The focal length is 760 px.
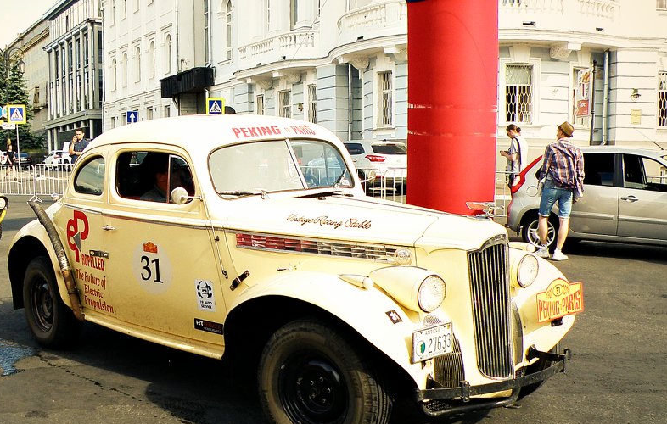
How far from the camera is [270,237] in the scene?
4.84 metres

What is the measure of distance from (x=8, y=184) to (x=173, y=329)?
997 inches

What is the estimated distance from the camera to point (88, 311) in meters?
6.23

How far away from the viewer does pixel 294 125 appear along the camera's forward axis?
6.05 m

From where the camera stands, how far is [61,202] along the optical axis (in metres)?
6.57

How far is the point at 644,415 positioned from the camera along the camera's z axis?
17.4 ft

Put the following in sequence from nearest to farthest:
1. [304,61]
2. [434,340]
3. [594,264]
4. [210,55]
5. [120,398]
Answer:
[434,340] < [120,398] < [594,264] < [304,61] < [210,55]

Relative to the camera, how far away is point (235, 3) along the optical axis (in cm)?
3764

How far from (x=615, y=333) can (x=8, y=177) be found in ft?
83.3

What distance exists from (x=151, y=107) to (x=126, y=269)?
4517 cm

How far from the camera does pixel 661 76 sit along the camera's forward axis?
28.1 m

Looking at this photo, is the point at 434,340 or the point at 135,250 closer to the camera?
the point at 434,340

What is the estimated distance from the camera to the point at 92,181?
621 centimetres

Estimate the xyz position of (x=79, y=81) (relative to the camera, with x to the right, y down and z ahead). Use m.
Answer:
(-23.03, -11.83, 67.94)

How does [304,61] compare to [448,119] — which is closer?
[448,119]

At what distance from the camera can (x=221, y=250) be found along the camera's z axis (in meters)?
5.06

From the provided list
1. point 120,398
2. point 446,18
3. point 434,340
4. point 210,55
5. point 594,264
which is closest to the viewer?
point 434,340

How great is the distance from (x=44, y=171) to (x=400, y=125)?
1265cm

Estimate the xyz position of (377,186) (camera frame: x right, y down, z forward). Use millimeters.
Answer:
(805, -466, 14438)

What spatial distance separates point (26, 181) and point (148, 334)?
79.4 ft

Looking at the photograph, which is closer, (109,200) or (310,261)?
(310,261)

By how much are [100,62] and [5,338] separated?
6000cm

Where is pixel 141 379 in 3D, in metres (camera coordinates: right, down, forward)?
(-1.51, 1.32, 5.89)
